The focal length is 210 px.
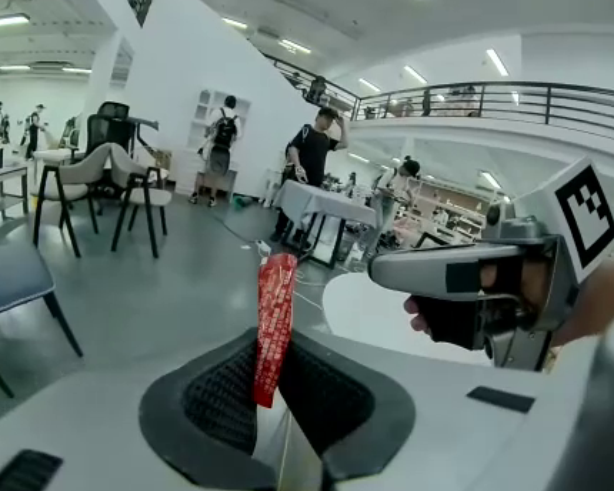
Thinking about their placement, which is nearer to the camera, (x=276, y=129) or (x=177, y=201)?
(x=177, y=201)

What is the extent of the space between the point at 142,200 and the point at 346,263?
2.432 metres

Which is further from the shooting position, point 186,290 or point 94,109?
point 94,109

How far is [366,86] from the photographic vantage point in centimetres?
829.8

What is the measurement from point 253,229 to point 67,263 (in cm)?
220.2

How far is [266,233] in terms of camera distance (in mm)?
2966

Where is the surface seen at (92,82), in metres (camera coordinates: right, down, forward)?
(-3.028, -2.337, 1.610)

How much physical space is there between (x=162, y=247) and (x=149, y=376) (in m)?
1.257

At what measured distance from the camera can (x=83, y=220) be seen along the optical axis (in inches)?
56.29

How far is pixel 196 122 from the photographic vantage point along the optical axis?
10.603 ft

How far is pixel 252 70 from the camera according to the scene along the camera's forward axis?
10.944 feet

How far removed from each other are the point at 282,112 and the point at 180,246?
3716 millimetres

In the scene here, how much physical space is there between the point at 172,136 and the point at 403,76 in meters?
8.394

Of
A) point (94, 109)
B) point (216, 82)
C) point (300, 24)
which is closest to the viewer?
point (94, 109)

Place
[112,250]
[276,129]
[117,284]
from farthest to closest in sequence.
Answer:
[276,129], [112,250], [117,284]

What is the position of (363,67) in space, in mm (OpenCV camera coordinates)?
(2455, -6671, 6719)

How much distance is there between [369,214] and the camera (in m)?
2.207

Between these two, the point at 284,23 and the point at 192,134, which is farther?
the point at 284,23

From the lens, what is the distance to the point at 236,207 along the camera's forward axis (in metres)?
3.683

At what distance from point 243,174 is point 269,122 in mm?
1254

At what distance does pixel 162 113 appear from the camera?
9.577 feet

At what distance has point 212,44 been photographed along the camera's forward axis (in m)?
2.751

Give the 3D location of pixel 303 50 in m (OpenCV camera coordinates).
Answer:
(0.189, -7.878, 6.807)
